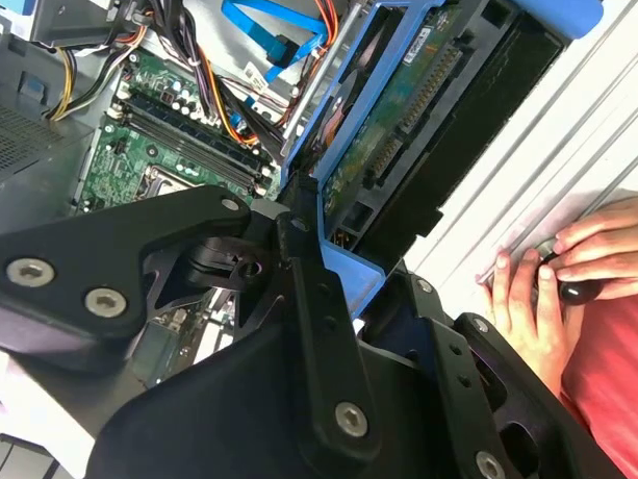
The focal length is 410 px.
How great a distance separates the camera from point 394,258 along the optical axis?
0.406 ft

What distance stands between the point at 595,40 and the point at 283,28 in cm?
28.2

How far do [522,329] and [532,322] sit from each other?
0.53 inches

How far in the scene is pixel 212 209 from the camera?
0.105 metres

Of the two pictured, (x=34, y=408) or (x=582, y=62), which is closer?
(x=34, y=408)

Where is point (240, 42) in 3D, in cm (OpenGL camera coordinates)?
(-7.1, 18.0, -37.2)

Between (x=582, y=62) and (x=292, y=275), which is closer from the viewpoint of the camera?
(x=292, y=275)

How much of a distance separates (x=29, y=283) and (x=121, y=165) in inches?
15.24

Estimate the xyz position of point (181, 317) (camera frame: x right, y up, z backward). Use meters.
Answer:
(-0.158, -0.089, -0.470)

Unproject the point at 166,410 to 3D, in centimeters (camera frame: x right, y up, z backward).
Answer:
(-2.3, -2.5, -6.1)

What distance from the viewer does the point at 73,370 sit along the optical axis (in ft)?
0.216

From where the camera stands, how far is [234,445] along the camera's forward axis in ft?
0.200

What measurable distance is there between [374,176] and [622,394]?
0.570 meters

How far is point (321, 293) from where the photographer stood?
9.0cm

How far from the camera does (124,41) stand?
334mm

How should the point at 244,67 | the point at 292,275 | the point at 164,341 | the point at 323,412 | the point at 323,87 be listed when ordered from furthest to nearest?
the point at 164,341
the point at 244,67
the point at 323,87
the point at 292,275
the point at 323,412

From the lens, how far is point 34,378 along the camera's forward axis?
6.2 centimetres

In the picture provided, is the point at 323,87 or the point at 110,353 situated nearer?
the point at 110,353

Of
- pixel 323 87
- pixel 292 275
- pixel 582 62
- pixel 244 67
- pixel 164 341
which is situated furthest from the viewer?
pixel 164 341

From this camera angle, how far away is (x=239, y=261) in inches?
4.41

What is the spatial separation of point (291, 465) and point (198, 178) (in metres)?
0.384

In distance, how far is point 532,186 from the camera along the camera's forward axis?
1.447ft

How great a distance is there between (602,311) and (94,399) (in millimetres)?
619
